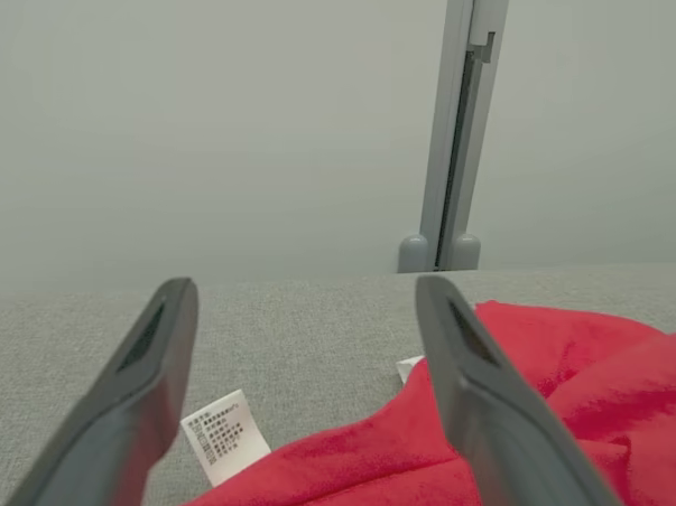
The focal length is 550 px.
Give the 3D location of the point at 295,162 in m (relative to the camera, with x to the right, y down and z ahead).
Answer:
(-0.054, -0.114, 0.695)

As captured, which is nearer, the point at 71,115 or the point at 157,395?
the point at 157,395

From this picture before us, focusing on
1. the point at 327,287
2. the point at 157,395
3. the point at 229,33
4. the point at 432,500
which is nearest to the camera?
the point at 157,395

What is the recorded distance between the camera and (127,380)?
0.249 ft

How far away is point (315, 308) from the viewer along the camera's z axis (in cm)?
39.1

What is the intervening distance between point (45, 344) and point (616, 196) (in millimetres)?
733

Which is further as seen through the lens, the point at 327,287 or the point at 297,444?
the point at 327,287

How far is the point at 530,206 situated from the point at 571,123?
4.77 inches

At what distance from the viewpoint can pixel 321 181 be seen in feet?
2.34

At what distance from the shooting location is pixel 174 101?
2.092 feet

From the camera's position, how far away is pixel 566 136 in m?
0.72

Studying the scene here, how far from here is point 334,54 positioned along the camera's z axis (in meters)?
0.64

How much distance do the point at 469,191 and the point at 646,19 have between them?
0.29 m

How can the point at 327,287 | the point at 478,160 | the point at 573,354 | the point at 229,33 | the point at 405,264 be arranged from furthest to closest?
the point at 405,264
the point at 478,160
the point at 229,33
the point at 327,287
the point at 573,354

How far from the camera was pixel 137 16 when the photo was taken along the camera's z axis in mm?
588

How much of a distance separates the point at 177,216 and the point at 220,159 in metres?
0.10

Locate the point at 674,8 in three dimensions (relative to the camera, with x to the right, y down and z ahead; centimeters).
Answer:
(39.9, -29.1, 65.7)

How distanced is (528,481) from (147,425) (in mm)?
50

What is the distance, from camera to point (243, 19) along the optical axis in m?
0.60

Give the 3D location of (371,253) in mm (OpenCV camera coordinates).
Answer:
(47, 1, 778)

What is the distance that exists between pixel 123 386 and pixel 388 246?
709 millimetres

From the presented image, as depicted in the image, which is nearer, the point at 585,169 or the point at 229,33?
the point at 229,33

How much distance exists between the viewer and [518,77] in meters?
0.68
